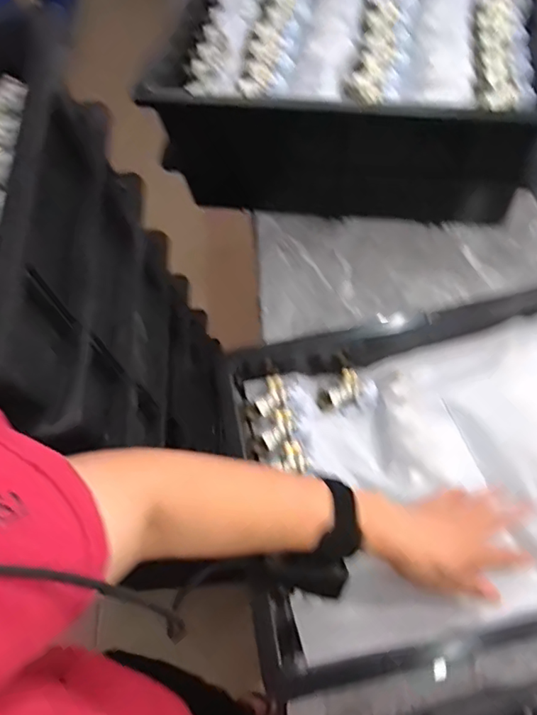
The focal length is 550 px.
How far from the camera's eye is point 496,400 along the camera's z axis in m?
0.519

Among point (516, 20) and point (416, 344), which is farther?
point (516, 20)

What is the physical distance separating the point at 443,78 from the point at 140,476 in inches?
21.34

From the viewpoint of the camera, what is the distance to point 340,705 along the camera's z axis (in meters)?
0.465

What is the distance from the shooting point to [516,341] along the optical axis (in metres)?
0.539

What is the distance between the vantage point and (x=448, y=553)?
389 mm

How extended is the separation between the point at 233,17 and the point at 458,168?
39.5 cm

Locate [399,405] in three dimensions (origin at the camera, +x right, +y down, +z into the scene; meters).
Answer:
(0.137, 0.051, 0.556)

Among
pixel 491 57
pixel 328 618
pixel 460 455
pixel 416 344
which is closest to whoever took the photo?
pixel 328 618

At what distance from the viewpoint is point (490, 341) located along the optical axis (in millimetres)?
545

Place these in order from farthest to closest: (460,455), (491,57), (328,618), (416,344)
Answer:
(491,57), (416,344), (460,455), (328,618)

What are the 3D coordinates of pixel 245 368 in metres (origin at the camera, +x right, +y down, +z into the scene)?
(-0.022, 0.013, 0.559)

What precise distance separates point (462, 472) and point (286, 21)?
60.6 centimetres

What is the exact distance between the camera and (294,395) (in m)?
0.550

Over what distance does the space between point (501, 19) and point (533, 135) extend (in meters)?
0.230

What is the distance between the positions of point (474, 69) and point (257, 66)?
255 millimetres

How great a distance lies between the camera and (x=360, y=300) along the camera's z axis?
0.659 metres

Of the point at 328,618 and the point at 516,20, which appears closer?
the point at 328,618

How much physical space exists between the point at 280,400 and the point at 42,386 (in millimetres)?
249

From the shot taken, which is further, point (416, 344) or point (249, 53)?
point (249, 53)

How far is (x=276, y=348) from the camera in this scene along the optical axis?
562mm

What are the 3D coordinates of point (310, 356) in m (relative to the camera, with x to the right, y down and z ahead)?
(0.046, 0.001, 0.579)

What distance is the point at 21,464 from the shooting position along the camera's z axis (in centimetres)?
26.2
